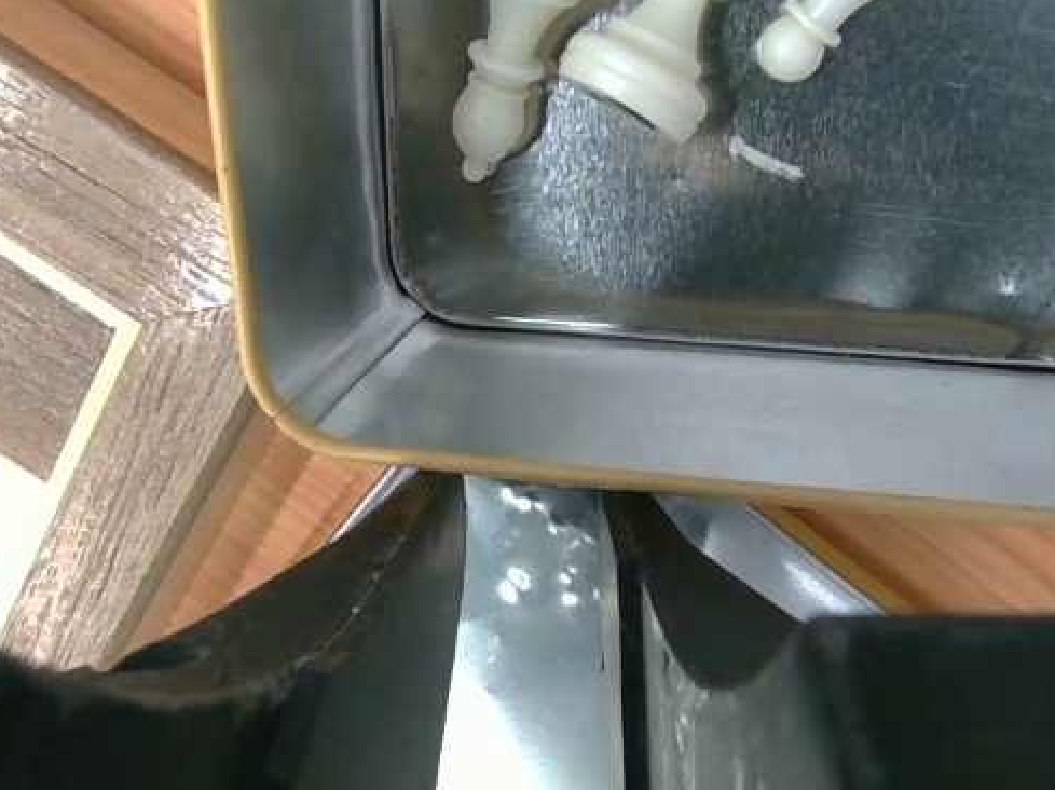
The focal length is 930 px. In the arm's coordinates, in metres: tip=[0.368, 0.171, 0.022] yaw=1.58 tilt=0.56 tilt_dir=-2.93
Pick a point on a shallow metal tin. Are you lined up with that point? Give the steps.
Shallow metal tin: at (989, 320)
Spot straight below the gripper: (533, 468)
Gap right in the image ≈ 0.068 m
Gap up in the image ≈ 0.028 m
Image right, in the arm's axes = (cos(yaw), sin(yaw)) = (cos(1.58), sin(1.58)) = (-0.009, 1.000)
Image up, in the arm's axes = (-sin(yaw), cos(yaw)) = (-1.000, -0.009)
Move = gap right × image right + gap up × image up = 0.068 × (-0.009, 1.000) + 0.028 × (-1.000, -0.009) = (-0.029, 0.068) m
New position = tip + move = (0.368, 0.171) + (-0.029, 0.068) = (0.339, 0.239) m
Distance to move = √((-0.029)² + 0.068²) = 0.074 m
Lined up (within 0.02 m)? 0.074 ≥ 0.02, so no
